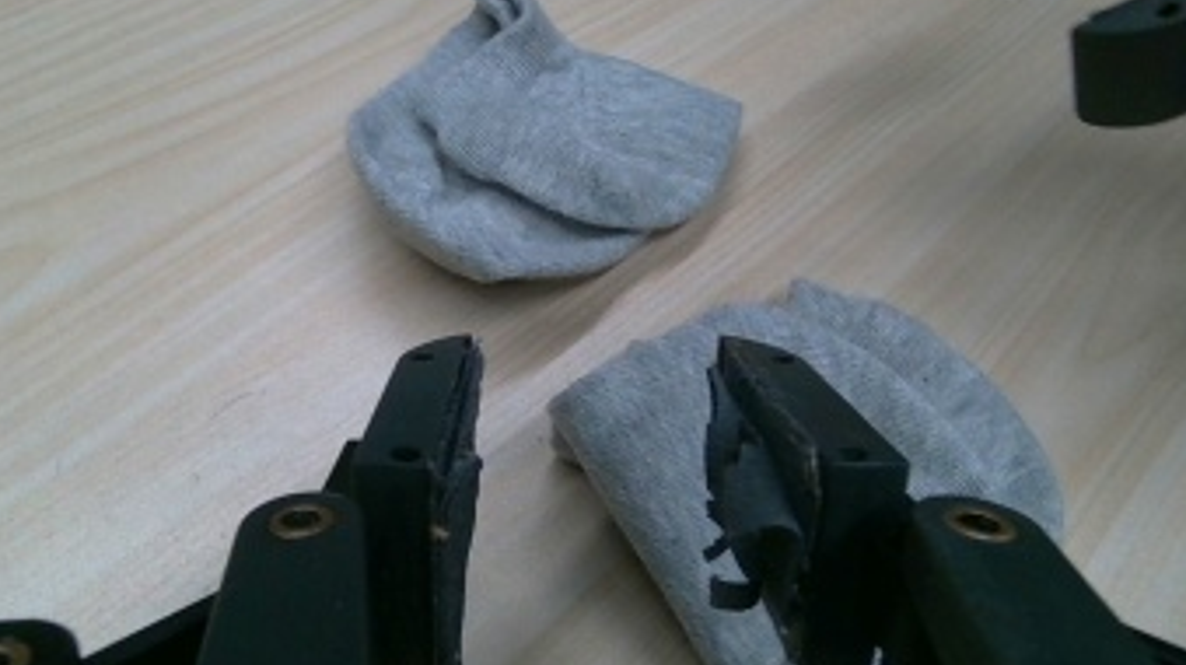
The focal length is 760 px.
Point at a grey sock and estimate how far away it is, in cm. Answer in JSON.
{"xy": [565, 124], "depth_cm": 18.3}
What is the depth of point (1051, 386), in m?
0.170
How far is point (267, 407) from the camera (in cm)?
15.1
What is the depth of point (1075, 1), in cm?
25.7
